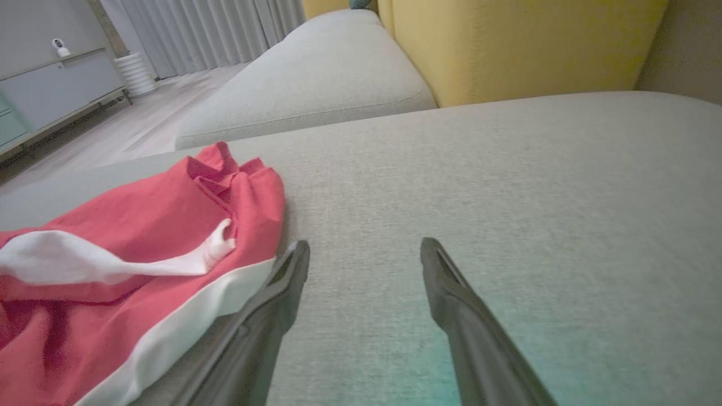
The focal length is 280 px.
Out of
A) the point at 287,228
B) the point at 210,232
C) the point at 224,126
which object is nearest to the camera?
the point at 210,232

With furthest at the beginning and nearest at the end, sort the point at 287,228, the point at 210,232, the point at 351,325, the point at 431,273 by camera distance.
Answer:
the point at 287,228 > the point at 210,232 > the point at 351,325 > the point at 431,273

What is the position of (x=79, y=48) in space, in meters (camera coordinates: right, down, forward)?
(-2.539, -1.601, 2.346)

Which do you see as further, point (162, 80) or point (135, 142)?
point (162, 80)

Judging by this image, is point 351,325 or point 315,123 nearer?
point 351,325

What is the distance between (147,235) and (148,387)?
8.2 cm

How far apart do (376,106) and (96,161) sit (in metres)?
1.809

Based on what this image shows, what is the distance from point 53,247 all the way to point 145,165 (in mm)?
223

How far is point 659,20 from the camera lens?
37.4 centimetres

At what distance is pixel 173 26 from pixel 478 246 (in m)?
4.266

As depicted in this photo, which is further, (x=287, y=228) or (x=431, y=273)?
(x=287, y=228)

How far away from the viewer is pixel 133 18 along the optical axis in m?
2.971

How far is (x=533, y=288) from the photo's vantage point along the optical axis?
5.39 inches

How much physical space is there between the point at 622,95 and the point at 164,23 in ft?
13.987

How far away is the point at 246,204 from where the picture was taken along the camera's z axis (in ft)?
0.536

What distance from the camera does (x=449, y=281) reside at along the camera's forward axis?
0.279 ft

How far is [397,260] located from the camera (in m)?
0.161

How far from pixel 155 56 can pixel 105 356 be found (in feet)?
14.454

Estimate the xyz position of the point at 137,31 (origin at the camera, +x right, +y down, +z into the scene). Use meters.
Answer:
(-2.569, -2.236, 3.055)

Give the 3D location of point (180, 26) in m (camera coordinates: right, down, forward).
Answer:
(-2.042, -2.251, 3.033)

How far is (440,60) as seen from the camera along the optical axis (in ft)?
1.723

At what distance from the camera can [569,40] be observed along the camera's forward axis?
391 mm

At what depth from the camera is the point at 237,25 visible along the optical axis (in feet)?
9.962
